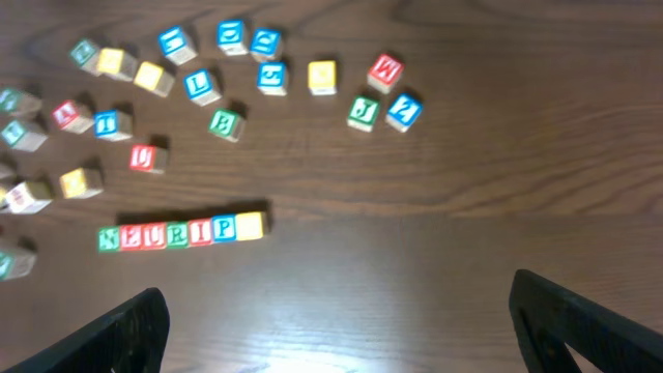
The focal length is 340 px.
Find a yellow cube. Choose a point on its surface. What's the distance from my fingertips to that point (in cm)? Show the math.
Where the fingertips would meet: at (327, 308), depth ≈ 9.5 cm
Yellow cube: at (250, 221), depth ≈ 39.6 cm
Ahead = object depth − fingertip depth = 39.6 − 9.5 = 30.1 cm
Right of the fingertips ≈ -9.1 cm
Down from the fingertips ≈ 0.8 cm
Total distance = √(ahead² + right² + down²) = √(30.1² + (-9.1)² + 0.8²) = 31.5 cm
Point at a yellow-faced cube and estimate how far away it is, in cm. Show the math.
Position in the image: (321, 67)
Opposite edges: (308, 78), (334, 77)
Size in pixels = √((334 − 308)² + (78 − 77)²) = 26 px
Real size ≈ 3.1 cm
Distance = focal length × real size / size in pixels = 340 × 3.1 / 26 = 40.5 cm
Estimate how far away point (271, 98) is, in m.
0.44
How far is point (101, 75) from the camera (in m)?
0.47
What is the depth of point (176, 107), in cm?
45.0
